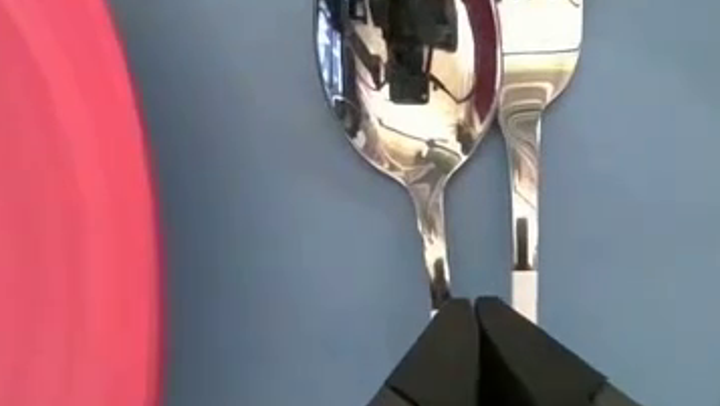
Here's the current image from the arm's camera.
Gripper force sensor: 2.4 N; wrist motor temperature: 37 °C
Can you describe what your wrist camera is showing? Two shiny metal utensils lie side by side on a blue-grey surface, with part of a round pinkish-red object to the left and dark gripper fingers at the bottom.
depth from camera for the surface at 474,35
Tell me briefly. Approximately 11.8 centimetres.
How far from the camera would you say the surface at 525,97 is? Answer in a sentence. That's 12.7 centimetres.
From the viewpoint of this shot, is the spoon at 402,39 under 4.8 centimetres away? no
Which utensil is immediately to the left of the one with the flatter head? The spoon
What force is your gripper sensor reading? My gripper force sensor reads 2.4 N.
